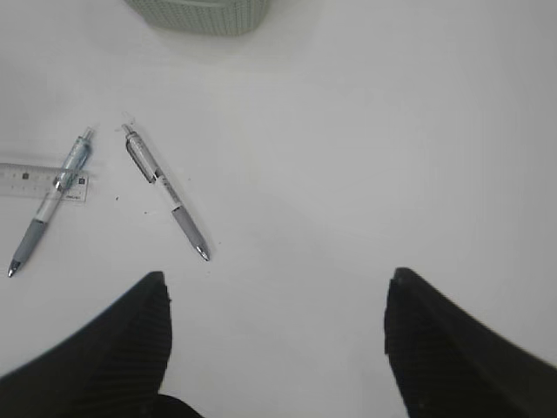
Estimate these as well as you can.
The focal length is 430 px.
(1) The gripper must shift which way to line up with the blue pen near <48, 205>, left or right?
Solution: left
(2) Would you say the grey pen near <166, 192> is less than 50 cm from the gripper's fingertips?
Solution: yep
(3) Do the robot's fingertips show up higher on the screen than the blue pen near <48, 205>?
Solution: nope
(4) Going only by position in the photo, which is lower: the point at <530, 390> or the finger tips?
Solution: the point at <530, 390>
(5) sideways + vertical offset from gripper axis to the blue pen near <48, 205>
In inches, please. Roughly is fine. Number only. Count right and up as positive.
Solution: (-8, -4)
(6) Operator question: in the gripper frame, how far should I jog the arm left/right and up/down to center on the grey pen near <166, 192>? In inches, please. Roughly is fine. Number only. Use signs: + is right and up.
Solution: (-4, -4)
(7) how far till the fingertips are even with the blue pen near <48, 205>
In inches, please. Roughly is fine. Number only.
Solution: 10
